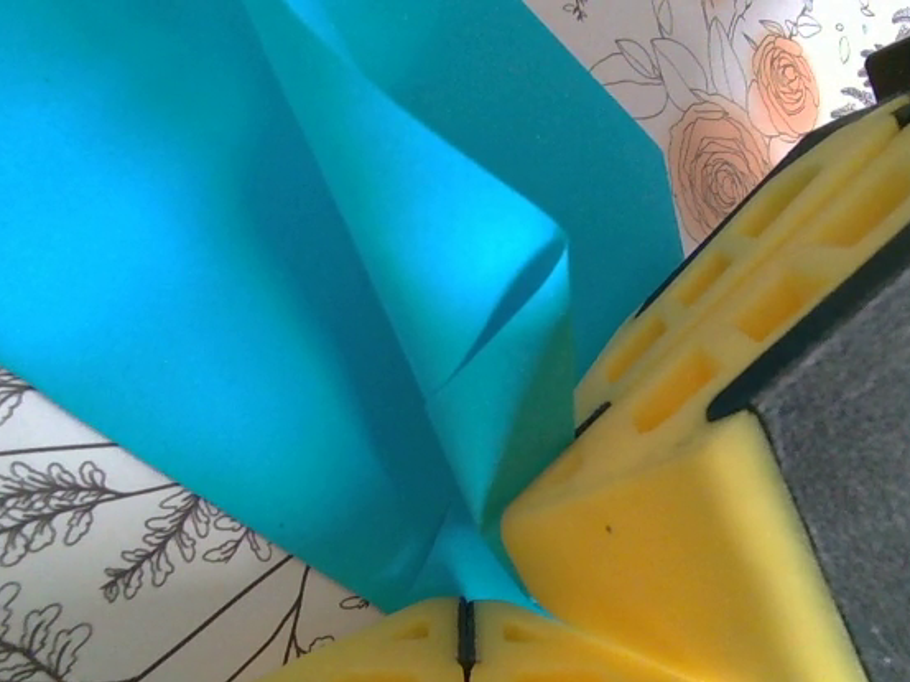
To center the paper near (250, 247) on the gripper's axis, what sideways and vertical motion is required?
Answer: 29 millimeters to the left; 52 millimeters up.
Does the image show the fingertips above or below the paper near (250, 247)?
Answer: Below.
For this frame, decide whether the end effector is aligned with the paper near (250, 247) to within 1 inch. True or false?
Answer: False.
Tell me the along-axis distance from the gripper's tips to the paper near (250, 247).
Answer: About 17 millimeters.
